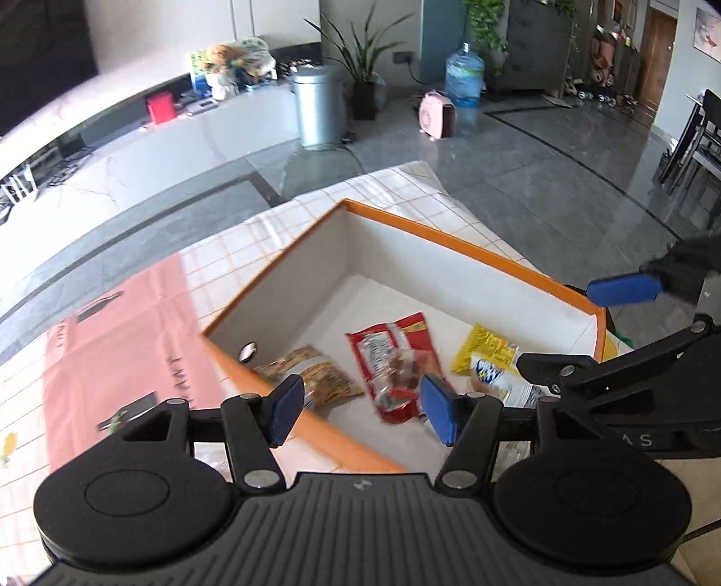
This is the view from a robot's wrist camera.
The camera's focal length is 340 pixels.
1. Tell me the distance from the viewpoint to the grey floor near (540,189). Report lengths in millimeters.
1355mm.
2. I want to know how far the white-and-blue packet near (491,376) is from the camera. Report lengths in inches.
10.7in.
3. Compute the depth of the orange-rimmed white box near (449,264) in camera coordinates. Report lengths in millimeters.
345mm.
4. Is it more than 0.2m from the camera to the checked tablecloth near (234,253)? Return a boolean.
True
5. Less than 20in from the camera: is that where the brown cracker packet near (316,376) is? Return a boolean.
True
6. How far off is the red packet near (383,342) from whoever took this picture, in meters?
0.347m.
